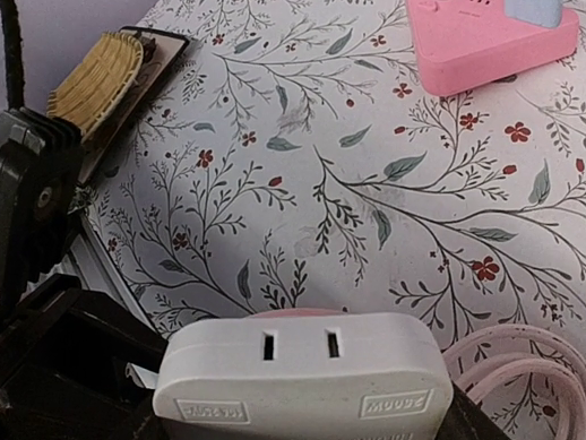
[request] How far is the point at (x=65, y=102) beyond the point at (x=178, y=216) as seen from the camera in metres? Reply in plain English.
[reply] The point at (x=65, y=102) is 0.138 m farther back.
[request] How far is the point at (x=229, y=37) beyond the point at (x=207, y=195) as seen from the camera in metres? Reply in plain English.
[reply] The point at (x=229, y=37) is 0.074 m farther back.
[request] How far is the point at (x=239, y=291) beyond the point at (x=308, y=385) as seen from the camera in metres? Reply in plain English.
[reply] The point at (x=239, y=291) is 0.205 m farther back.
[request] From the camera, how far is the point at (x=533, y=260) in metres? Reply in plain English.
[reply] It's about 0.194 m away.
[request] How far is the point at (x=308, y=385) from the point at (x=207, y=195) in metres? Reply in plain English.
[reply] My estimate is 0.267 m.
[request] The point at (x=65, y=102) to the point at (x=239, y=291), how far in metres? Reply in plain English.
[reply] Approximately 0.403 m.
